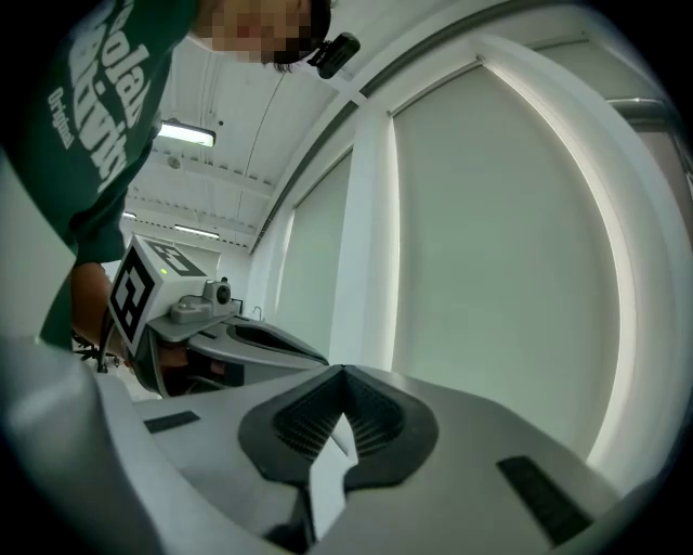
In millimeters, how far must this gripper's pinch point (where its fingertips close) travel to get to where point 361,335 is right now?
490

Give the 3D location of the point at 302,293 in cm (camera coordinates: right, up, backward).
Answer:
(-38.1, -12.1, -140.2)

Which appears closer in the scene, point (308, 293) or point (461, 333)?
point (461, 333)

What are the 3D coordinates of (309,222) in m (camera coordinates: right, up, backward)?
(-0.385, 0.587, -1.626)

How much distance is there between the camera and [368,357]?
0.569 meters

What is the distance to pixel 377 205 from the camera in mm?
670

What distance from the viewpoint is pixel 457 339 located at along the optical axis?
447mm

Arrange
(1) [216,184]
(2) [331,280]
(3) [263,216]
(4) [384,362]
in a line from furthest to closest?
1. (3) [263,216]
2. (1) [216,184]
3. (2) [331,280]
4. (4) [384,362]

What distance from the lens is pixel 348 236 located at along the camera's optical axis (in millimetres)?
747

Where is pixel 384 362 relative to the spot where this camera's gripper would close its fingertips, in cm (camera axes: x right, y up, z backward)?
(16.3, -28.3, -50.5)

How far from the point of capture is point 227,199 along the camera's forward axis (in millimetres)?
2444

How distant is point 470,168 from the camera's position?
18.62 inches

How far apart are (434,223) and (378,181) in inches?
13.00

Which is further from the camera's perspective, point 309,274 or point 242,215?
point 242,215

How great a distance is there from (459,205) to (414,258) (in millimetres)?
271

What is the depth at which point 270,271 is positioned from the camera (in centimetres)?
193.4

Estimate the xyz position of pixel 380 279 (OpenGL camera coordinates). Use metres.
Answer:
(0.134, 0.001, -0.632)

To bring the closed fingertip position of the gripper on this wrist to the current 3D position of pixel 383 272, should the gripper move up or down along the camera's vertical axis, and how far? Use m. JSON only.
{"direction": "up", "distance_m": 0.080}

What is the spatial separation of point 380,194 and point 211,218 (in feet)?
12.954

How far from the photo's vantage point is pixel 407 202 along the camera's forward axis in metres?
0.706

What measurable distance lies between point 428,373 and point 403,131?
1.290 m

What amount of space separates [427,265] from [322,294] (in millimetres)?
753

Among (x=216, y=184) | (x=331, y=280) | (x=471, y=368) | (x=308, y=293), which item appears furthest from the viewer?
(x=216, y=184)

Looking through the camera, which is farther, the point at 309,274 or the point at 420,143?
the point at 309,274

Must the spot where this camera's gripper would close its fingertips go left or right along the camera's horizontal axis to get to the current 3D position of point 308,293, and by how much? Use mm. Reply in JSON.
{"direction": "left", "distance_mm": 306}

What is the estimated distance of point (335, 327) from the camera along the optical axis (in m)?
0.688

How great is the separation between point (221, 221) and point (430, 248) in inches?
162.22
